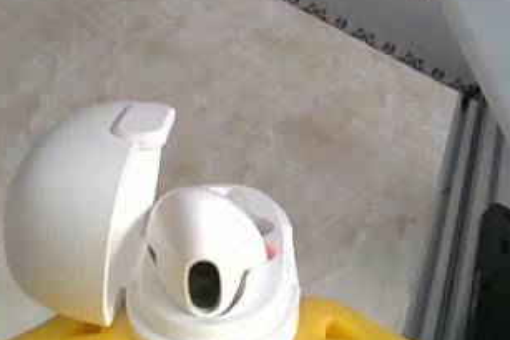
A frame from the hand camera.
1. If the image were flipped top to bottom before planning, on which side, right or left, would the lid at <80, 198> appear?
left
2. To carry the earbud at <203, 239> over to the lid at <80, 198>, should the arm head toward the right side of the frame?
no
